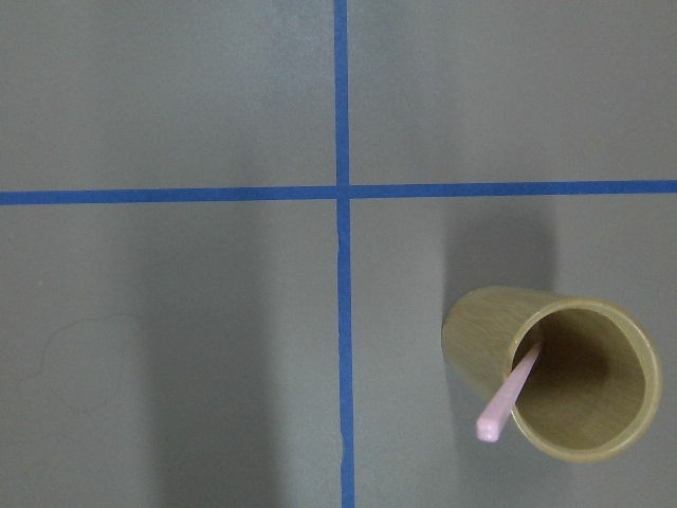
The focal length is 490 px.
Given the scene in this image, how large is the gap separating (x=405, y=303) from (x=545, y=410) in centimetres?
11.8

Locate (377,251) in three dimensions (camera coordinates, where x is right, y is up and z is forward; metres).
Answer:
(0.028, 0.001, 0.369)

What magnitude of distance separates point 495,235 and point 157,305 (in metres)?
0.260

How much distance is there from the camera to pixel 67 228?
366mm

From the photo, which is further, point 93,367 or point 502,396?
point 93,367

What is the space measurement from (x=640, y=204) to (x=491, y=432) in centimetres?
29.5

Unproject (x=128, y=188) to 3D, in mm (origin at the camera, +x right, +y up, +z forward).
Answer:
(-158, 48, 367)

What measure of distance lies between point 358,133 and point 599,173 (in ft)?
0.611

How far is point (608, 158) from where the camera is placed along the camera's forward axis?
0.373 meters

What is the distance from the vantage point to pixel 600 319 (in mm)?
262

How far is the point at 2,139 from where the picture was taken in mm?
366

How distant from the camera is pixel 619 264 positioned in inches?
14.63

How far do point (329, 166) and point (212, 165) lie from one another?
88 millimetres

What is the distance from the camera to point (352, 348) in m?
0.367

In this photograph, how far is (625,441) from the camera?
0.801 ft

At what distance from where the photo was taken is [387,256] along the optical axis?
369 mm

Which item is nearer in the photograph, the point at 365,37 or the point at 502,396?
the point at 502,396

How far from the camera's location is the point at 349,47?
37.2 cm

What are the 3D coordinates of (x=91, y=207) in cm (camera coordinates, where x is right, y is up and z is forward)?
(-18.6, 3.3, 36.6)

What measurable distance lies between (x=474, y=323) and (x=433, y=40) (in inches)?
8.53
